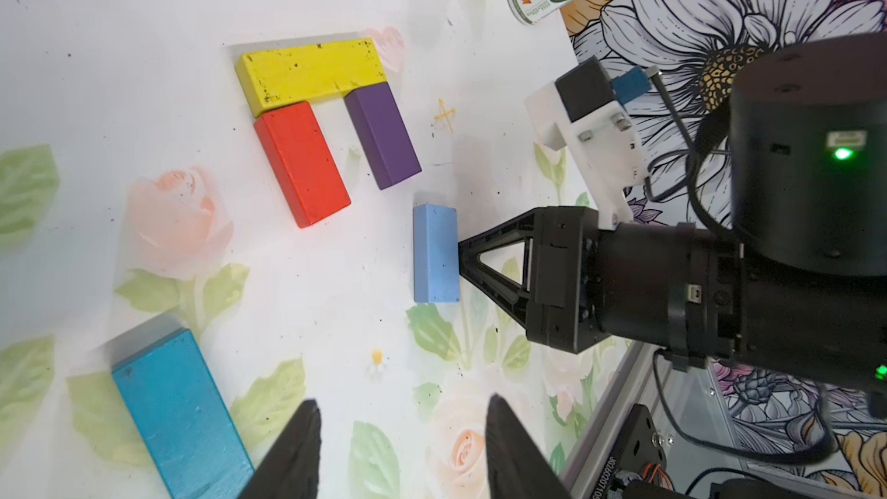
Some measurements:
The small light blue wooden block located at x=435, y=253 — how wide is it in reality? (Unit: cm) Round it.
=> 3
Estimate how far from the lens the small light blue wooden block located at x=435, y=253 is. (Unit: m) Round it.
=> 0.26
